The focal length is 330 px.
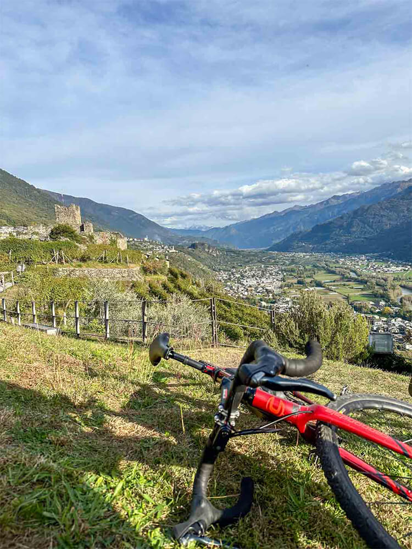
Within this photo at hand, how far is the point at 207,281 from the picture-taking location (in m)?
57.9

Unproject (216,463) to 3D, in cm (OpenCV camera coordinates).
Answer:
(7, 124, 214)

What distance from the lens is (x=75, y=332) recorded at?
11.3 metres

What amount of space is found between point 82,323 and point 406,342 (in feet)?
61.0

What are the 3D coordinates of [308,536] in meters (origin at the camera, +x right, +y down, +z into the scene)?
(0.51, 1.31, 1.63)

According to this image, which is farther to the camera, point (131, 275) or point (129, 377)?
point (131, 275)

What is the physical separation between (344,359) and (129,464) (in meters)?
10.3

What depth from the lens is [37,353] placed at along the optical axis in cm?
385

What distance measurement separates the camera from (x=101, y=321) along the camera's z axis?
17.2 metres

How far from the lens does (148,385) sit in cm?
339

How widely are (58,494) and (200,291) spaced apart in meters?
35.9

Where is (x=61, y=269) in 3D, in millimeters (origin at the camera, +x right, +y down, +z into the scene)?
(-13267, -428, 29859)

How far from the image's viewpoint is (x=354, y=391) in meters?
5.42

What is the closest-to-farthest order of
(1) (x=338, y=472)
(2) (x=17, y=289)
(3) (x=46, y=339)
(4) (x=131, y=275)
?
(1) (x=338, y=472) < (3) (x=46, y=339) < (2) (x=17, y=289) < (4) (x=131, y=275)

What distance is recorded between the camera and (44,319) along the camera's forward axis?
16906 mm

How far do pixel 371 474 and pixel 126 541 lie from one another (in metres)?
1.26

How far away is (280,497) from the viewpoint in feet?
6.10

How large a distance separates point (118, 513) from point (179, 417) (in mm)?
1198

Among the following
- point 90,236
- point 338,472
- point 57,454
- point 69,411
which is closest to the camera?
point 338,472

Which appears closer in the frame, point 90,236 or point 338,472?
point 338,472

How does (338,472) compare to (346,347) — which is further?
(346,347)

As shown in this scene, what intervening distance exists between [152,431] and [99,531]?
1.04 metres

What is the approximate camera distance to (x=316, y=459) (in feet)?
7.46
